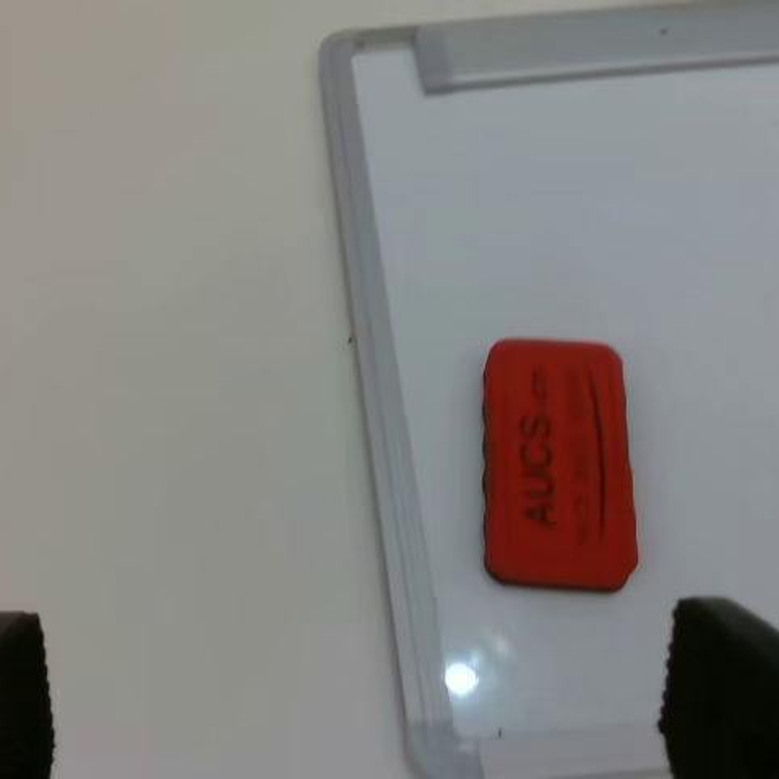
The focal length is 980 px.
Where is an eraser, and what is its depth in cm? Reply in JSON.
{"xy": [559, 477], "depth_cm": 32.3}
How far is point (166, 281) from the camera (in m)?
0.378
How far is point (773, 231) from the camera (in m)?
0.378
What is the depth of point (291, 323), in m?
0.371
